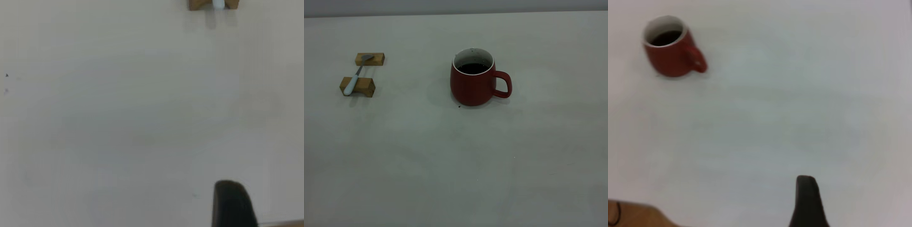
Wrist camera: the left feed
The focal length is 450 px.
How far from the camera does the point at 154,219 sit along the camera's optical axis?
0.464m

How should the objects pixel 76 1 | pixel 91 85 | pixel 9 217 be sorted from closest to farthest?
pixel 9 217, pixel 91 85, pixel 76 1

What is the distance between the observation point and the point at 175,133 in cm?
50.5

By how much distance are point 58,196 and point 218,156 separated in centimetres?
17.7

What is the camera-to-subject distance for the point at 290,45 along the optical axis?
1.804 ft

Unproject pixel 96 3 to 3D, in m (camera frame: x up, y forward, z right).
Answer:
(0.144, 0.588, -0.072)

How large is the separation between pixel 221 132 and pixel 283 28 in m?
0.164

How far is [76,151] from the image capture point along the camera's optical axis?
49.9cm

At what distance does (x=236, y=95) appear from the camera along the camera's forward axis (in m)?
0.523

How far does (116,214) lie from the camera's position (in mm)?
468

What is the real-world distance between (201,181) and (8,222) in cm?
20.5

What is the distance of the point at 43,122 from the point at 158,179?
148mm

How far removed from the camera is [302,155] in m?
0.488

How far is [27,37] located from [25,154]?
0.516 ft

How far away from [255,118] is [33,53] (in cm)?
27.8

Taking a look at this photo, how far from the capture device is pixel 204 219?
46.3 cm

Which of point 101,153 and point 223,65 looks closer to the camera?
point 101,153

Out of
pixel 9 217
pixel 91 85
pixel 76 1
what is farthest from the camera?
pixel 76 1

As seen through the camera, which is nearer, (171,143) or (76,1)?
(171,143)

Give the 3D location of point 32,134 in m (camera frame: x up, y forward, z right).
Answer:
(-0.024, 0.510, -0.135)

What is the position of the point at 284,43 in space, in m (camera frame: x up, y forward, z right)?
(0.086, 0.552, 0.161)

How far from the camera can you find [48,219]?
468 mm

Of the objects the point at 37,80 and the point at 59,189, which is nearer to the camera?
the point at 59,189
